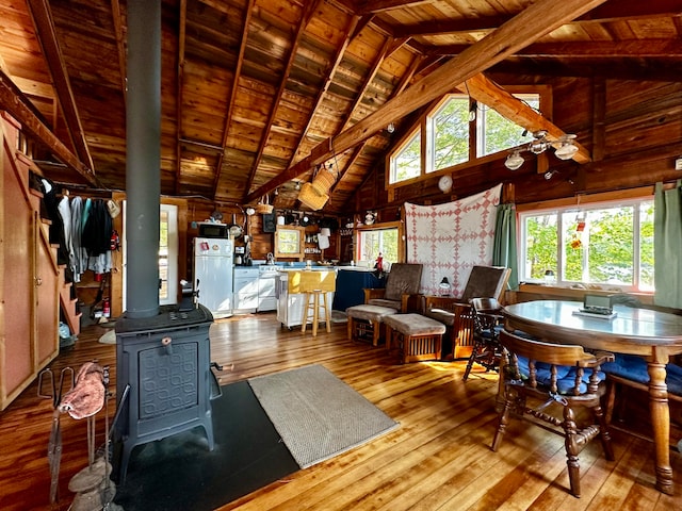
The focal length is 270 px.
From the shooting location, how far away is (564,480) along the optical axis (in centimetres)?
152

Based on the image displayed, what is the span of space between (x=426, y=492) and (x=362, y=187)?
5.75 m

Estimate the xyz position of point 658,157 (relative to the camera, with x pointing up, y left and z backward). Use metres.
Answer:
(0.95, -3.06, -2.62)

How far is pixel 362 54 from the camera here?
4.12 meters

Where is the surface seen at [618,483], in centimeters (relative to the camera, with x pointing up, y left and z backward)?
(-126, -153, -150)

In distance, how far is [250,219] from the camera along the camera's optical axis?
6.16m

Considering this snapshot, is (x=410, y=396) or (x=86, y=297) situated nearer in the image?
(x=410, y=396)

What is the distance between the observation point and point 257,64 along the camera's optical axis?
3.90 meters

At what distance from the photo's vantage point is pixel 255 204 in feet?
20.0

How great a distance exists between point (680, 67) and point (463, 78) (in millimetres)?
2352

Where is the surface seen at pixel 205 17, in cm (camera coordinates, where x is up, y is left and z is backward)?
(288, 165, -329)

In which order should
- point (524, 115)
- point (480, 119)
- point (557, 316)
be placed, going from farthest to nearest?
point (480, 119) > point (524, 115) > point (557, 316)

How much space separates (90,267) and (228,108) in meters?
3.43

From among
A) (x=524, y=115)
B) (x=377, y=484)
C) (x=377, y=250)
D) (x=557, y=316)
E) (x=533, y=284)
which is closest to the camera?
(x=377, y=484)

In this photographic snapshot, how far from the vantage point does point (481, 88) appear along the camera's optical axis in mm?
2094

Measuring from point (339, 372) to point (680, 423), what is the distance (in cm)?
260

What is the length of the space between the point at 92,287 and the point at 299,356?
427 cm

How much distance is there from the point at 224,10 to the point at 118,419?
4244mm

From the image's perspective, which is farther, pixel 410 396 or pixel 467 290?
pixel 467 290

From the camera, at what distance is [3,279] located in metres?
2.05

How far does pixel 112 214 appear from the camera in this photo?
4.70 meters

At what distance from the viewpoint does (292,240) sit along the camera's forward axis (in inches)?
263

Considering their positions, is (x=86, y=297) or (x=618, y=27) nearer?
(x=618, y=27)
